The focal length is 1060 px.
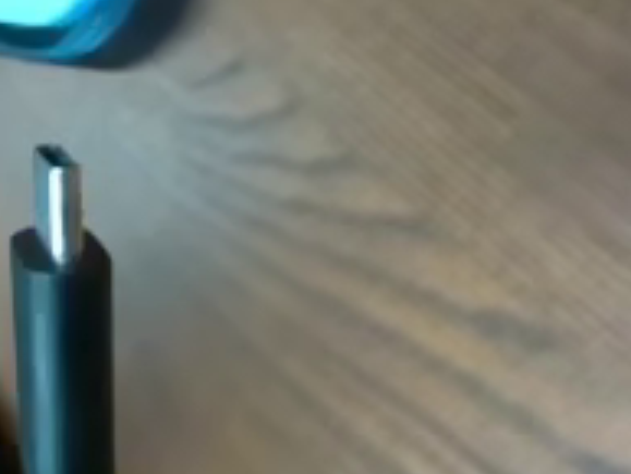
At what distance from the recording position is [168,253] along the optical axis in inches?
14.48

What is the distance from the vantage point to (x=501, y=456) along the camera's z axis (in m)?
0.27

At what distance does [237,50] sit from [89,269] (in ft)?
0.88

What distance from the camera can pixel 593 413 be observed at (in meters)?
0.25

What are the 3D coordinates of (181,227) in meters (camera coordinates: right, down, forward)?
(-0.046, -0.003, 0.362)

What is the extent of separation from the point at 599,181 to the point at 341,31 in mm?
94

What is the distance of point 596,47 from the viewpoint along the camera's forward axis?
255mm

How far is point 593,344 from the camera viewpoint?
25.2 cm

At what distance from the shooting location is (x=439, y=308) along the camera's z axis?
283 millimetres

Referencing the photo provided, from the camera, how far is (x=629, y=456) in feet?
0.80

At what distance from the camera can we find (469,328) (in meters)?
0.28

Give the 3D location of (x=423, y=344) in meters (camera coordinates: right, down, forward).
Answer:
(0.026, 0.027, 0.285)

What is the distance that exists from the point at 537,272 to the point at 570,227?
13 mm

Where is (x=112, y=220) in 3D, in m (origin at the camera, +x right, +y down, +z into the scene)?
(-0.076, -0.006, 0.393)

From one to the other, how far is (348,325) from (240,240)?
5.4cm

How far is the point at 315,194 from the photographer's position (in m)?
0.32

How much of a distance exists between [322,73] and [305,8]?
0.88 inches

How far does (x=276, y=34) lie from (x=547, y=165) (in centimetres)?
10.7
